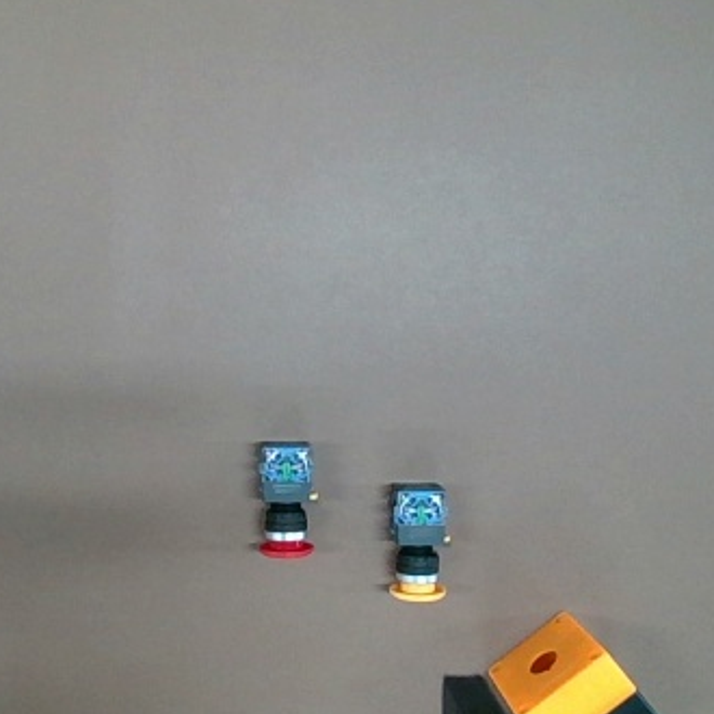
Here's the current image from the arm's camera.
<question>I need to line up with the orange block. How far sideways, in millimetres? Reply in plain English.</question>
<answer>Seen from the wrist camera, the orange block is offset from the fingertips by 213 mm right.</answer>
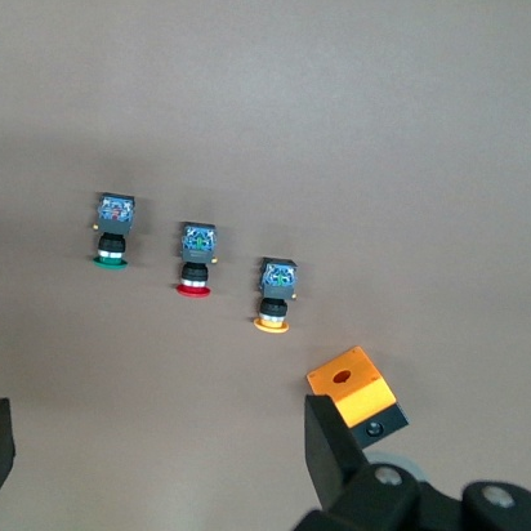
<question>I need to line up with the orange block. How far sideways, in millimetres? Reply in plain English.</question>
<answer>Seen from the wrist camera, the orange block is offset from the fingertips by 187 mm right.</answer>
